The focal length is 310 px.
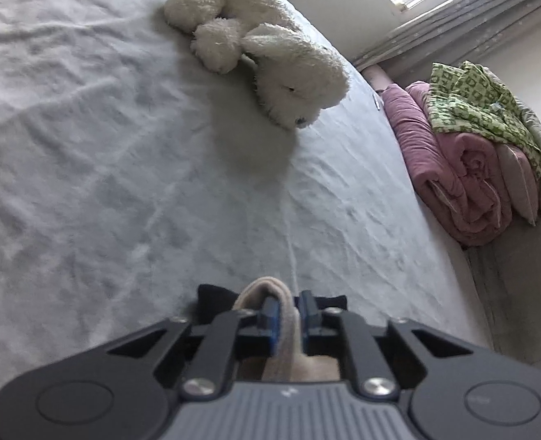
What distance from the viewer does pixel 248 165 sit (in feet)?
0.96

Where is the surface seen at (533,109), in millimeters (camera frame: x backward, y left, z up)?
(-1258, -1585, 687)

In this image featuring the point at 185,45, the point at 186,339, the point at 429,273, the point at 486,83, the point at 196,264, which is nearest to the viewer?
the point at 186,339

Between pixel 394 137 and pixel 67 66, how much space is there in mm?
1047

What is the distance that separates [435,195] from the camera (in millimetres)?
866

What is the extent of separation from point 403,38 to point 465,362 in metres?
2.33

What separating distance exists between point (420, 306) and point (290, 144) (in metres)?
0.34

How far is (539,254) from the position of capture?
0.82m

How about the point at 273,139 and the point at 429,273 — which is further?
the point at 429,273

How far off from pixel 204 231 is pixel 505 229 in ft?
3.94

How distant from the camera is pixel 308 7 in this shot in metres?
1.80

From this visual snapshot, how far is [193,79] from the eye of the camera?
0.953 ft

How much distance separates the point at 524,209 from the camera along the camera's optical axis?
85.9 cm

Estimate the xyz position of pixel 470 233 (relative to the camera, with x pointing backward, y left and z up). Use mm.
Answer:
(-972, -746, -50)

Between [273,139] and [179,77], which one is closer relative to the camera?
[179,77]

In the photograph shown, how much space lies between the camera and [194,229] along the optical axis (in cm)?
20.8

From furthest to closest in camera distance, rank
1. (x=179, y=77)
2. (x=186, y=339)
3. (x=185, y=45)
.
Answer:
1. (x=185, y=45)
2. (x=179, y=77)
3. (x=186, y=339)

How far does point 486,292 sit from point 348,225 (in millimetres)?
875

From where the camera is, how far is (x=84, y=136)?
0.563ft

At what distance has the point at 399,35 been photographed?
175.4 cm

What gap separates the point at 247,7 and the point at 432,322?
0.58 m

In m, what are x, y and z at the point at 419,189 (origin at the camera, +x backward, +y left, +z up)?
(-0.845, -0.447, 0.092)

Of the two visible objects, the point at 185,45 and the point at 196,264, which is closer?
the point at 196,264
